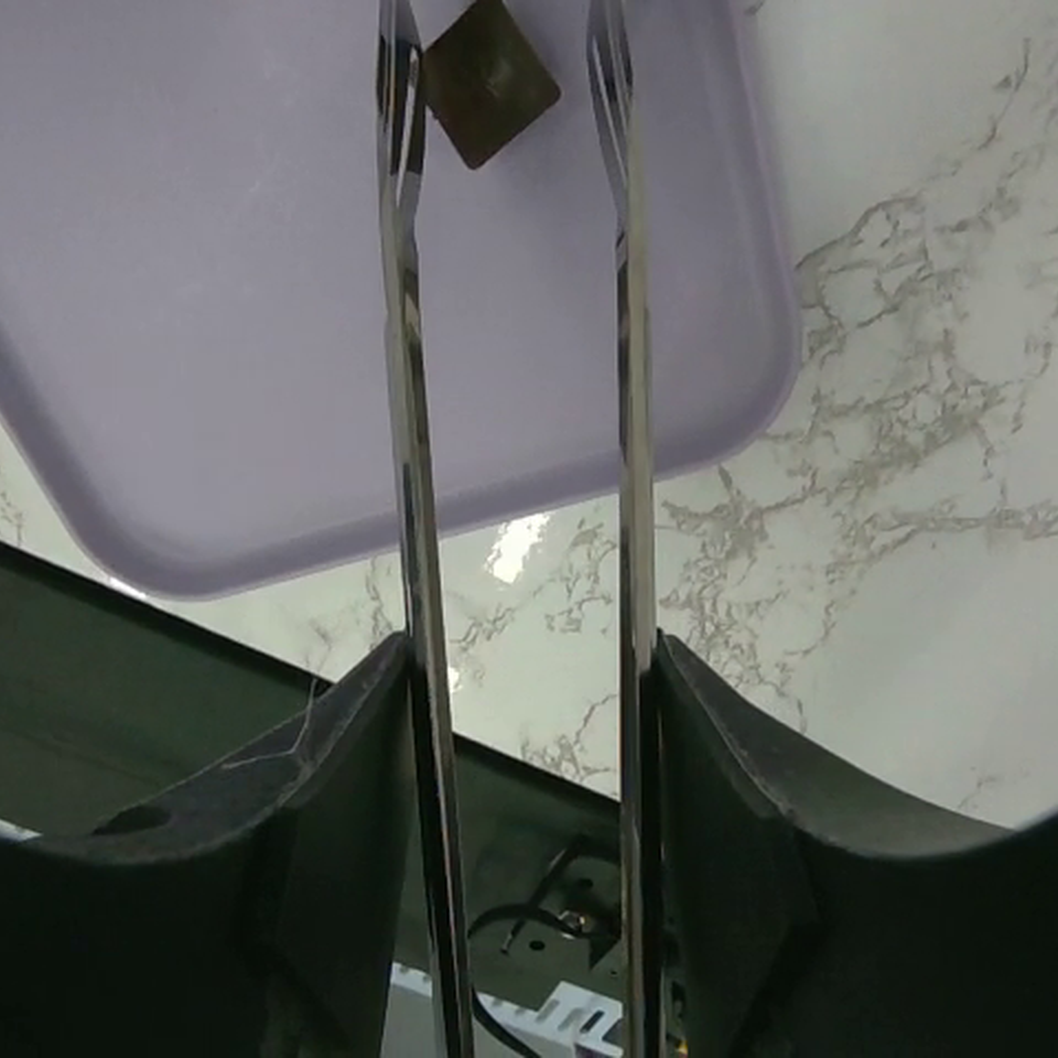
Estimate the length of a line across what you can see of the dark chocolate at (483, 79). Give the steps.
Physical size: about 2.7 cm
Edge pixels: (432, 114), (533, 47)
Size in pixels = sqrt((533 - 432)^2 + (114 - 47)^2) = 121 px
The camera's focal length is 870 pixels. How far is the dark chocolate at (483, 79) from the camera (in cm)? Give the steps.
Depth = focal length * physical size / size in pixels = 870 * 2.7 / 121 = 19.4 cm
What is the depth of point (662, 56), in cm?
20.5
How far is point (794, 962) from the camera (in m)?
0.063
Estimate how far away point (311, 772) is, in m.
0.087
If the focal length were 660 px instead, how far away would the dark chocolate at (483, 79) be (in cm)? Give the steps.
Depth = focal length * physical size / size in pixels = 660 * 2.7 / 121 = 14.7 cm
